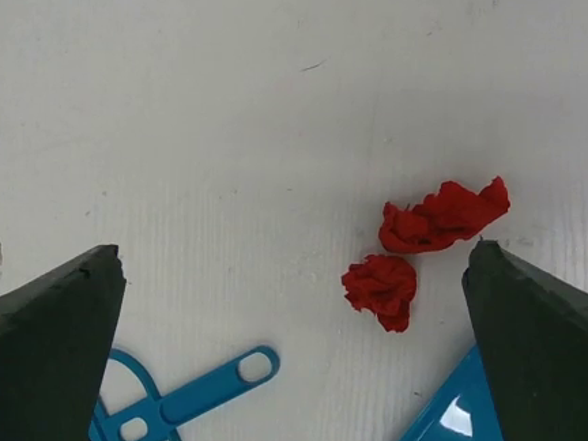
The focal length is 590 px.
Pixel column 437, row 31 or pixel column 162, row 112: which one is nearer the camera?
Pixel column 437, row 31

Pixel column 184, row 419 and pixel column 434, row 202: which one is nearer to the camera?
Pixel column 434, row 202

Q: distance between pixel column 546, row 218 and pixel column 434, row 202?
0.054 m

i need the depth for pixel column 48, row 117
0.361 m

